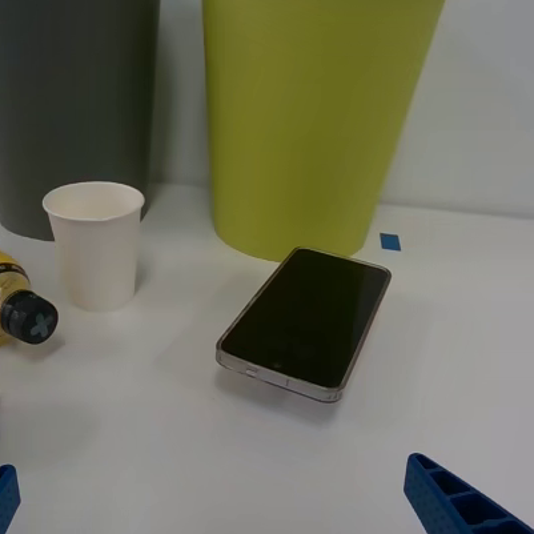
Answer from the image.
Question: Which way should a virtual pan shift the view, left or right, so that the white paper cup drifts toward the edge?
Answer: Right

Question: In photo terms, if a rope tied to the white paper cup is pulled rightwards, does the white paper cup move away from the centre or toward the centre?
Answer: Toward the centre

